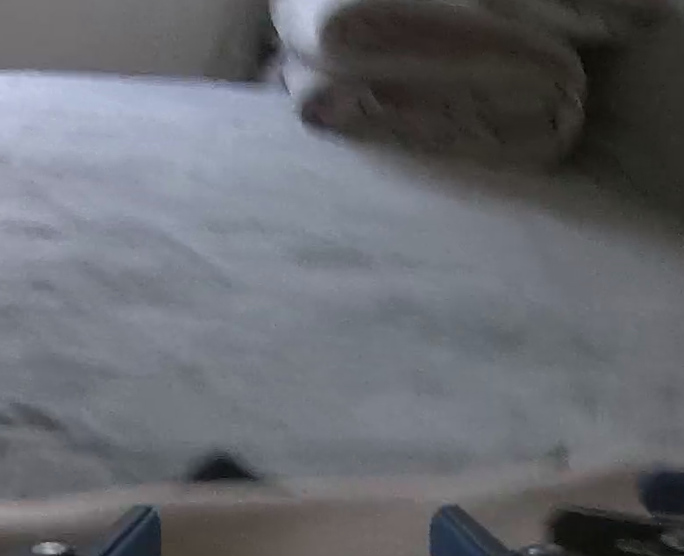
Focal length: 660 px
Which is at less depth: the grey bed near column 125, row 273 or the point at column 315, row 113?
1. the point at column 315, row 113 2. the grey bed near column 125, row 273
2. the grey bed near column 125, row 273
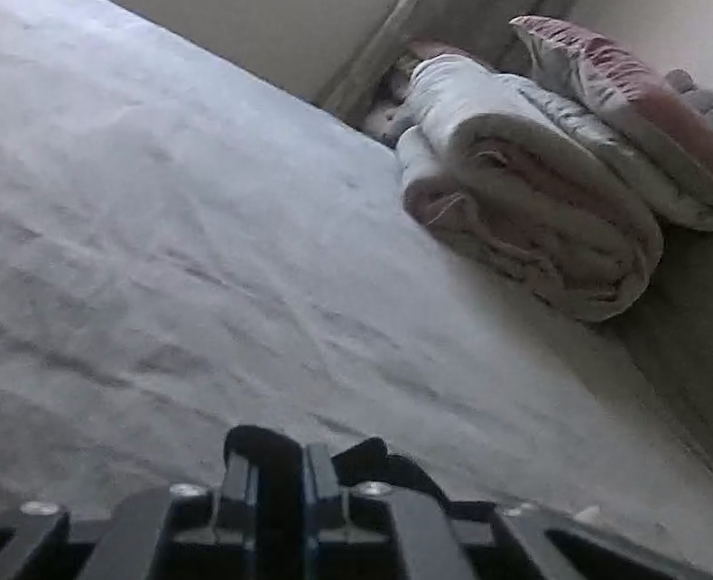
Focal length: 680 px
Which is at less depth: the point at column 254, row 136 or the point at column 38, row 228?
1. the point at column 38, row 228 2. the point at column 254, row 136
1. the point at column 38, row 228
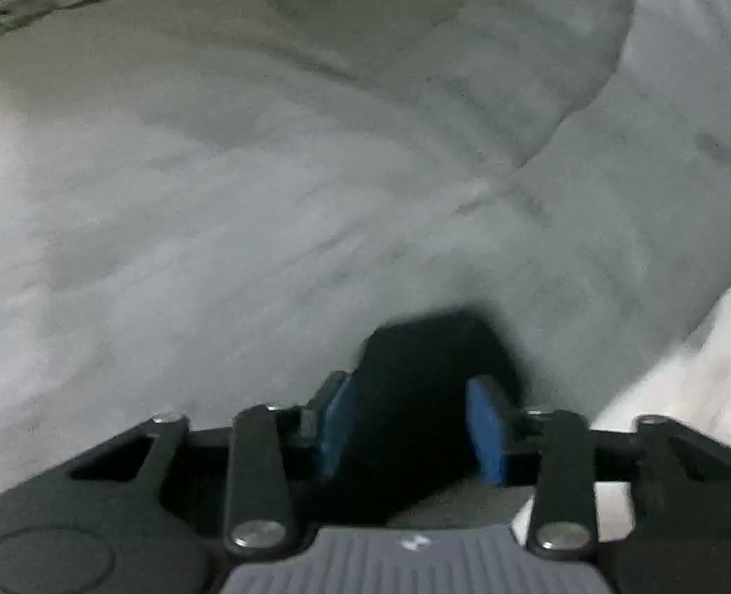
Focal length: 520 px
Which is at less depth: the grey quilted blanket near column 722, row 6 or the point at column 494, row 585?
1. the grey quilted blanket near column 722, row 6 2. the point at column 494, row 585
2. the point at column 494, row 585
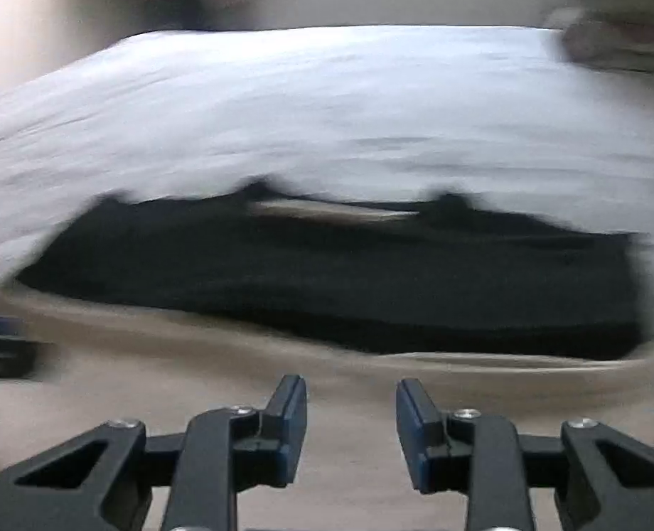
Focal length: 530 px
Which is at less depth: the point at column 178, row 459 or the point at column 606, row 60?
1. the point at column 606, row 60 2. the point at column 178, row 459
2. the point at column 178, row 459
